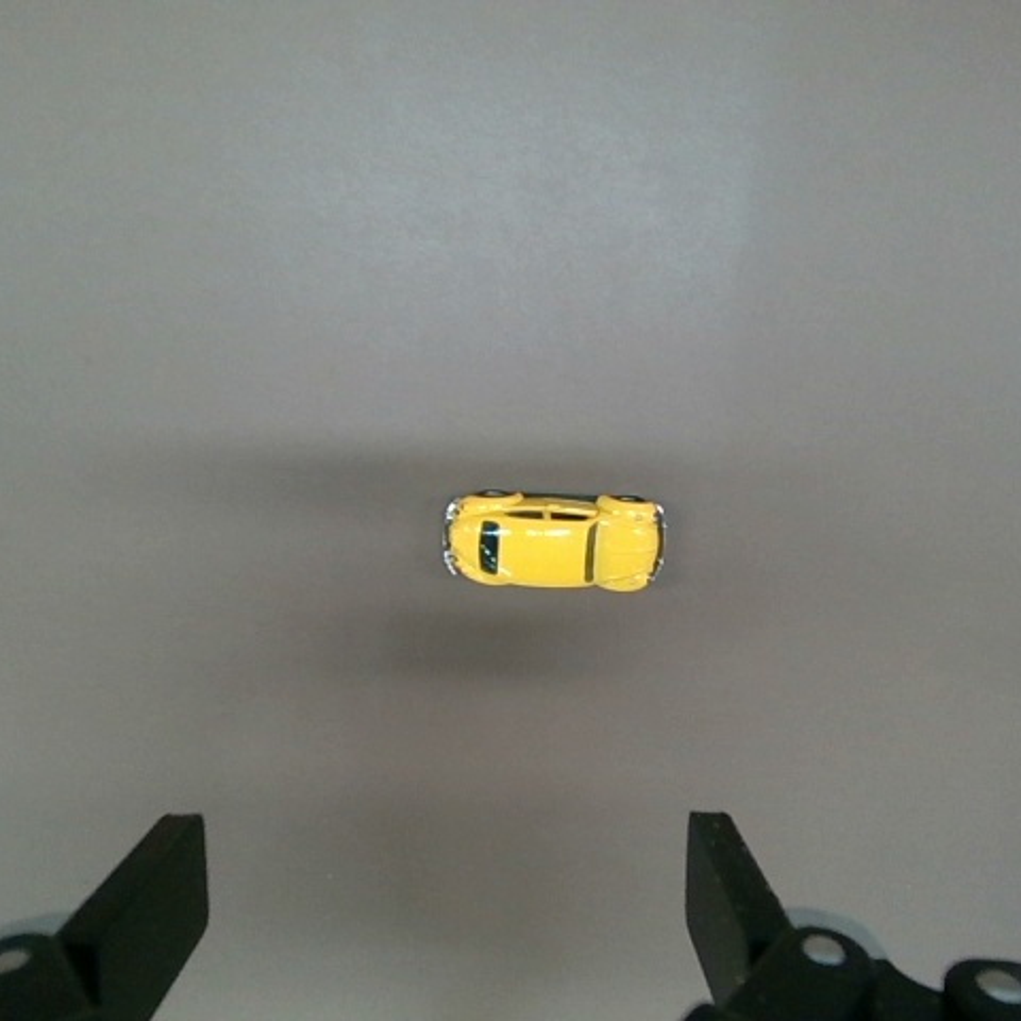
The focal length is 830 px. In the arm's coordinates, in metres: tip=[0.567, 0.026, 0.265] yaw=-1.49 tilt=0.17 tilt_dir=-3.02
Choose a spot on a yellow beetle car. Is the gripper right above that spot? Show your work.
Yellow beetle car: at (543, 541)
Where the gripper would land: (474, 515)
Error right in the picture ~ 0.033 m
Error up in the picture ~ -0.011 m
Picture right, in the arm's axes = (cos(yaw), sin(yaw)) = (cos(-1.49), sin(-1.49)) = (0.081, -0.997)
Picture up, in the arm's axes = (-sin(yaw), cos(yaw)) = (0.997, 0.081)
Move = error right * picture right + error up * picture up = 0.033 * (0.081, -0.997) + (-0.011) * (0.997, 0.081) = (-0.008, -0.034) m
Goal = tip + move = (0.567, 0.026) + (-0.008, -0.034) = (0.559, -0.008) m
Length of the move = sqrt((-0.008)**2 + (-0.034)**2) = 0.035 m
Lined up (within 0.02 m)? 0.035 >= 0.02, so no
